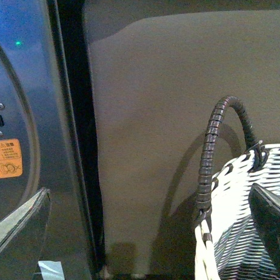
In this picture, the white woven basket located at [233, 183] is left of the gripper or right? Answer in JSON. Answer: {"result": "right"}
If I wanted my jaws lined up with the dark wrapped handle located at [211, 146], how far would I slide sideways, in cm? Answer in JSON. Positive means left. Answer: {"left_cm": -6.6}
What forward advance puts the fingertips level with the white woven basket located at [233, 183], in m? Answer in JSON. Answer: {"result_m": 0.142}
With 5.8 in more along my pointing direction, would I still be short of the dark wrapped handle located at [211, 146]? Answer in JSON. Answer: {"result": false}
